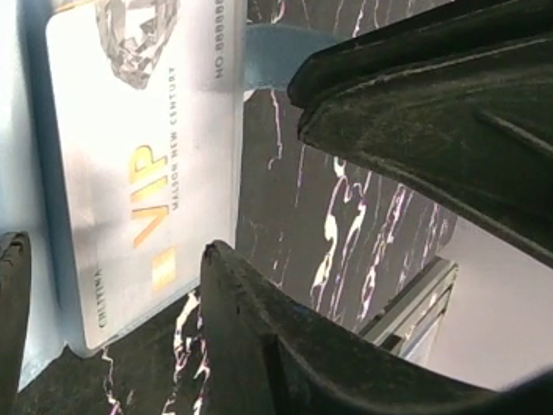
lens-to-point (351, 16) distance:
303 mm.
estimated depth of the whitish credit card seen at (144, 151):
153 mm.
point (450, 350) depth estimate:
814 mm.
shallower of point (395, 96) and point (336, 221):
Point (395, 96).
